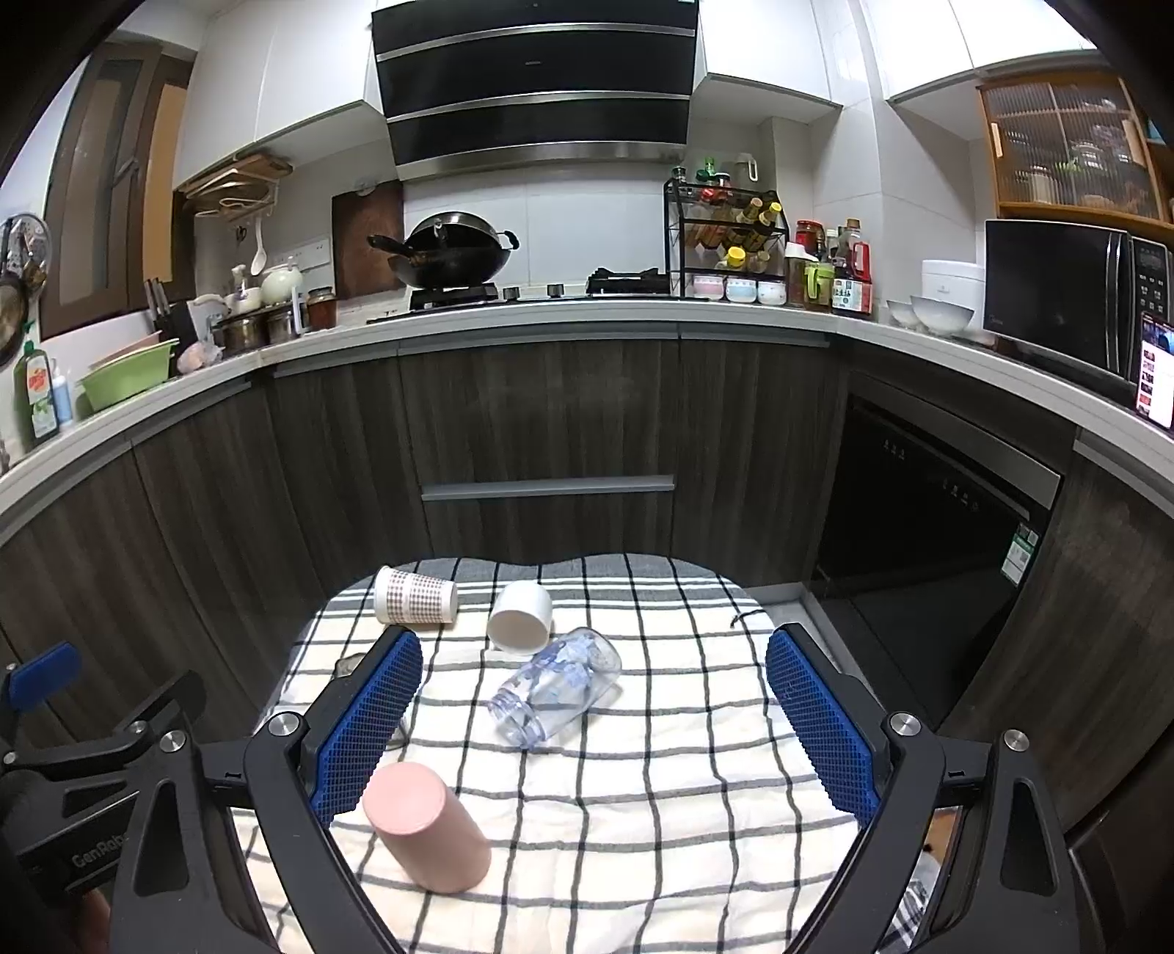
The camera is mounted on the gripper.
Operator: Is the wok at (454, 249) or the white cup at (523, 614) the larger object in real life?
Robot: The wok.
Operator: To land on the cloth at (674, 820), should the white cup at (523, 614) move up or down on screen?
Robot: Down.
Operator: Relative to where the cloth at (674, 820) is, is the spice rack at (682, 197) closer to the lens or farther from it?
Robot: Farther.
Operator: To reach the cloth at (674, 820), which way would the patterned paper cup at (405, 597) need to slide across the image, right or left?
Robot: Right.
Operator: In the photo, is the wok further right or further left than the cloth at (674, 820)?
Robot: Left.
